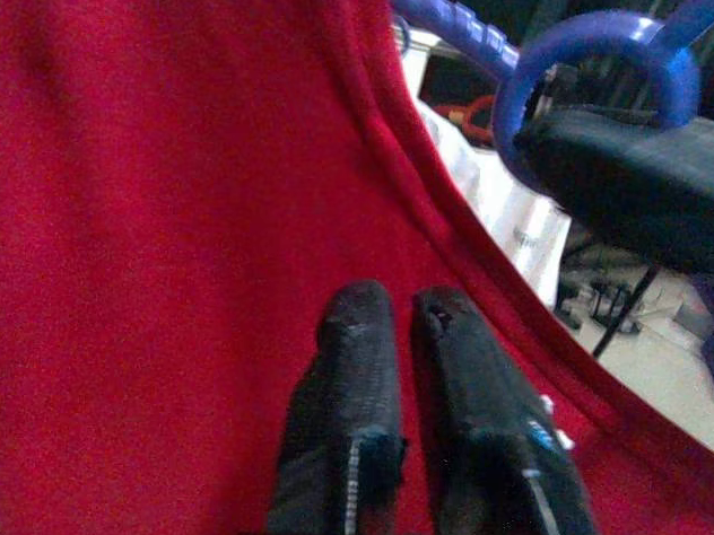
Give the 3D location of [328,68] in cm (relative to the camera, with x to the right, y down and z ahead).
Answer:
(-0.7, -5.0, 11.5)

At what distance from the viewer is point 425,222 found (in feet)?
0.403

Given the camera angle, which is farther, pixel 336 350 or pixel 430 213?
pixel 430 213

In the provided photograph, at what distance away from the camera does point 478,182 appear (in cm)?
65.6

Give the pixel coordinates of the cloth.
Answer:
(166, 222)

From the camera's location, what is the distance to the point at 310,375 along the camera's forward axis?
0.070m

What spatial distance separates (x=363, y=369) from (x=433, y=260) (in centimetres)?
6.5

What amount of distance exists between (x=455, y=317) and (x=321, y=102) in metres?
0.071

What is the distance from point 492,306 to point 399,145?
5.0 cm

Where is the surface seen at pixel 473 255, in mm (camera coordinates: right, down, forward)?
(32, -3, 124)

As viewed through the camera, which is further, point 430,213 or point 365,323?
point 430,213

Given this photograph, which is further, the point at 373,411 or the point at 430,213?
the point at 430,213

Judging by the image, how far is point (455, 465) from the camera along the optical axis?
0.060m

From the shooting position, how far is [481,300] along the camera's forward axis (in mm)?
125

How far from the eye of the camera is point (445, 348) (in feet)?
0.230

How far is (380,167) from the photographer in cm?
12.3

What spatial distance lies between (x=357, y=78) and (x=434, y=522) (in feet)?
0.323

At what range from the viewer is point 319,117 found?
11.9 centimetres
